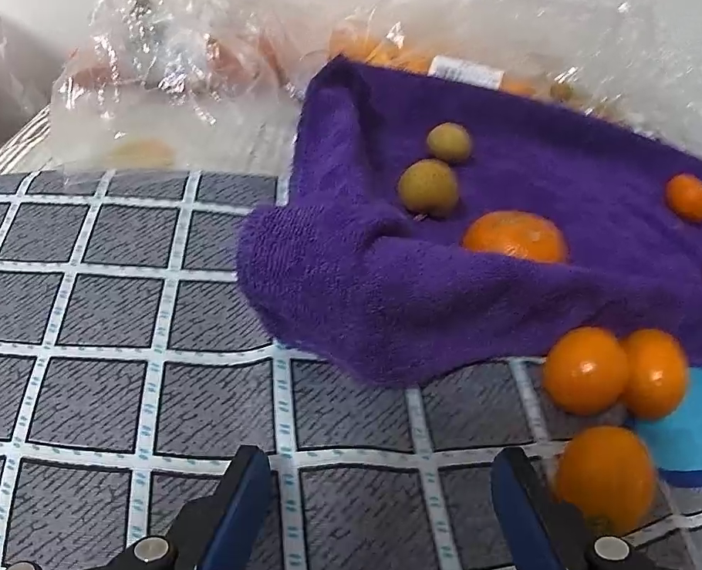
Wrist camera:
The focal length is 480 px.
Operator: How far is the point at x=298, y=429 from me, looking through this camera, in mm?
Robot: I'd estimate 131 mm.
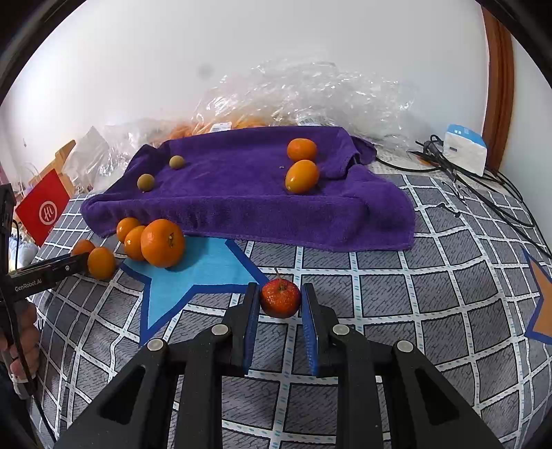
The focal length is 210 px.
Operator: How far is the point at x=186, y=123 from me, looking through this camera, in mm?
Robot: I'd estimate 421 mm.
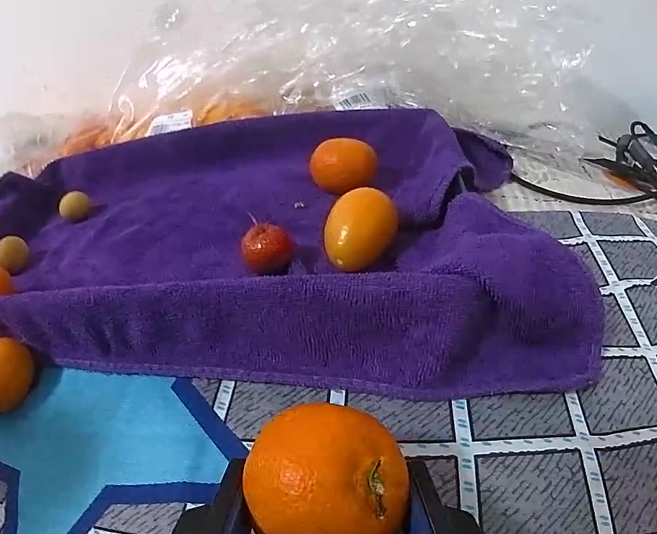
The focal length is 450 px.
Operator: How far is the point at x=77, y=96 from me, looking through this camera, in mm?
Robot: I'd estimate 478 mm.
